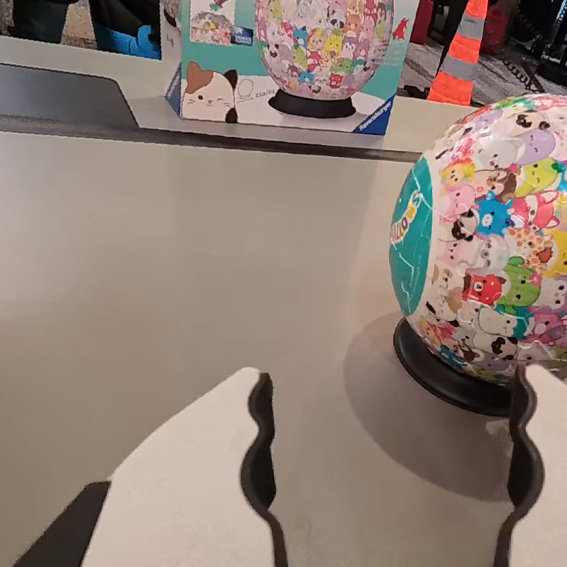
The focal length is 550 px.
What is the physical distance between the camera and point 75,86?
0.504 metres

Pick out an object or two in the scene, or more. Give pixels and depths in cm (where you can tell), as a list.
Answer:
- colourful puzzle ball [529, 240]: 19.7 cm
- black ring stand [445, 379]

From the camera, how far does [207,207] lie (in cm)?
38.4

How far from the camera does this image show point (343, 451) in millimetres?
224

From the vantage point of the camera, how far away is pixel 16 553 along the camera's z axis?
0.176 metres

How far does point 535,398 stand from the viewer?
0.331ft

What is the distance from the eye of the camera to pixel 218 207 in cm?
38.6

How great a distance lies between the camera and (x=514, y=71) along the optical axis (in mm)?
4375

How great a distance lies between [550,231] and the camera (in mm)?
194
